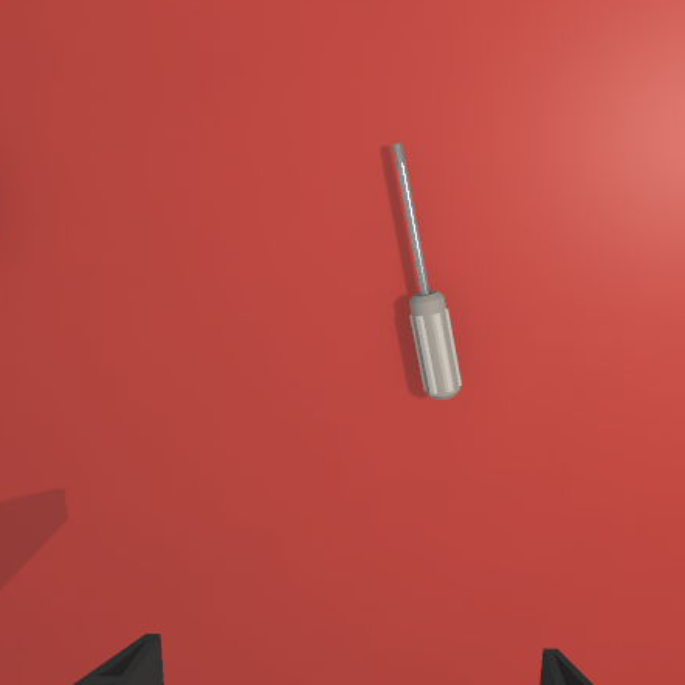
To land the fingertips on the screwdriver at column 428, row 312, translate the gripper 19 mm to the right, 20 mm up and 227 mm forward.
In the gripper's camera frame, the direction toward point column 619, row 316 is up.
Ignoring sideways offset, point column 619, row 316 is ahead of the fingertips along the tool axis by 248 mm.
